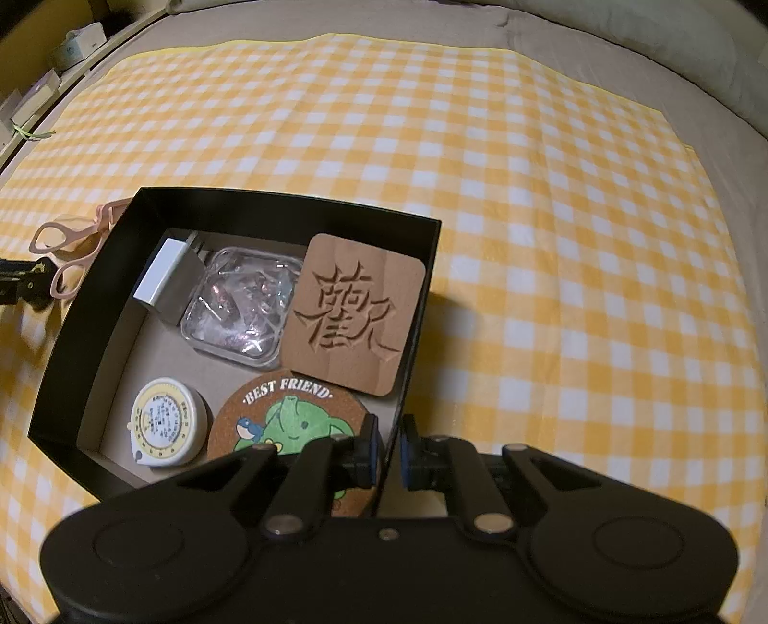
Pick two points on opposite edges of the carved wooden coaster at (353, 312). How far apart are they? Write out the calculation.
Physical size ≈ 7.4 cm
Opposite edges: (331, 382), (371, 246)
Size in the image = √((371 - 331)² + (382 - 246)²) = 142 px
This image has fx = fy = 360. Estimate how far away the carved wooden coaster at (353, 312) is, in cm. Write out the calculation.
Depth = focal length × physical size / size in the image = 360 × 7.4 / 142 = 18.8 cm
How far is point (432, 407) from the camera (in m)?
0.194
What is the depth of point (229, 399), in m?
0.187
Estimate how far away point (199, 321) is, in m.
0.207
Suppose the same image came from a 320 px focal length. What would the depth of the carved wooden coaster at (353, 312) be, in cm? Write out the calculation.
Depth = focal length × physical size / size in the image = 320 × 7.4 / 142 = 16.7 cm
